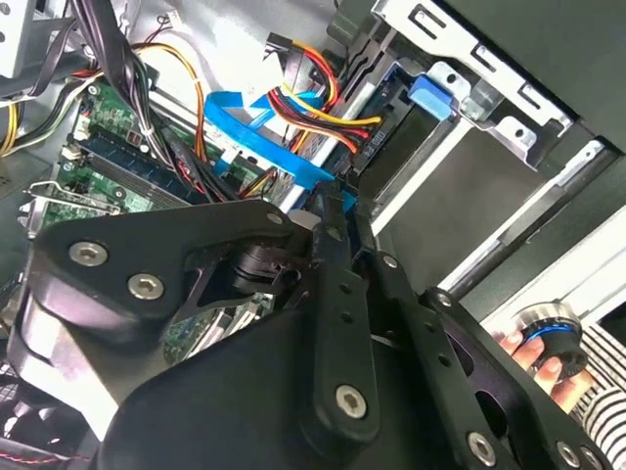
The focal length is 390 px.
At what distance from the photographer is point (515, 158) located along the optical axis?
0.663 ft

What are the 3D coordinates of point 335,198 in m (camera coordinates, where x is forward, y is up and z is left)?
(0.143, 0.013, -0.009)

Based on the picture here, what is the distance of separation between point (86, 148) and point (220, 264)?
230 millimetres

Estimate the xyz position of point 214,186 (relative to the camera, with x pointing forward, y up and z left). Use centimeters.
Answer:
(25.7, 3.1, 6.4)

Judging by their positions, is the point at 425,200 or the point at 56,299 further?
the point at 425,200

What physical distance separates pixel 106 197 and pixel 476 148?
0.297 meters

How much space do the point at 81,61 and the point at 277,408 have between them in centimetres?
27.6

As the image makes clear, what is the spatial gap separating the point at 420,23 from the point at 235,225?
0.088 m

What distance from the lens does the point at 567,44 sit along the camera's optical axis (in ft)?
0.397

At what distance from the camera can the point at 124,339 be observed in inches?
2.60

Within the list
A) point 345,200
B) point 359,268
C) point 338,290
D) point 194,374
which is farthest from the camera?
point 345,200

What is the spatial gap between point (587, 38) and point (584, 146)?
3.9 cm

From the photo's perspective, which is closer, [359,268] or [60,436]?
[359,268]

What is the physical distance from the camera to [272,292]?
0.112 meters

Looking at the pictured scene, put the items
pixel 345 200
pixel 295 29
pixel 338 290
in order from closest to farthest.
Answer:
pixel 338 290
pixel 345 200
pixel 295 29

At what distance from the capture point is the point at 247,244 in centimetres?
10.3

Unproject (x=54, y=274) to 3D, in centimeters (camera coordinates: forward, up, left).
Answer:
(6.3, -0.7, 4.2)

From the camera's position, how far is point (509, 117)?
0.148m

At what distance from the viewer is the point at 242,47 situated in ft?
0.929

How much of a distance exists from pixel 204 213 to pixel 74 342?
0.041 metres

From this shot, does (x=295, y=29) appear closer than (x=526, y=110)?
No

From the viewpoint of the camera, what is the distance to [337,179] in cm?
16.0

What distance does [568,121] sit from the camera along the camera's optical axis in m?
0.139
